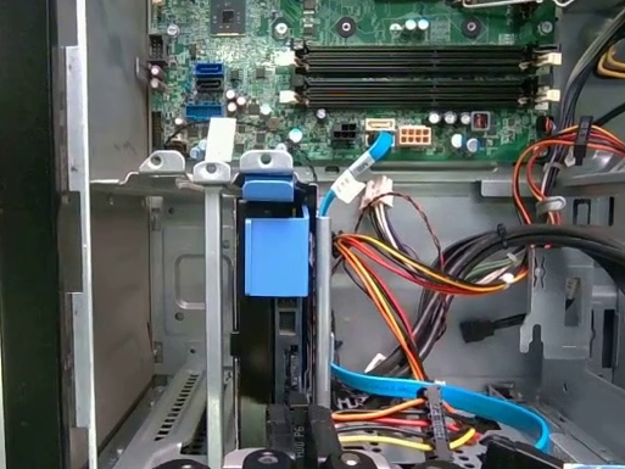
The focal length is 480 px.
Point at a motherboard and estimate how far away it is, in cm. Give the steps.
Pixel: (327, 45)
Edges: (151, 53), (553, 53)
Size in the image = 553 - 151 = 402 px
Actual size ≈ 23.3 cm
Depth = focal length · actual size / size in the image = 480 · 23.3 / 402 = 27.8 cm
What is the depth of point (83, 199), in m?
0.151
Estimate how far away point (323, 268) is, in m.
0.170
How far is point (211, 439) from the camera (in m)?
0.168
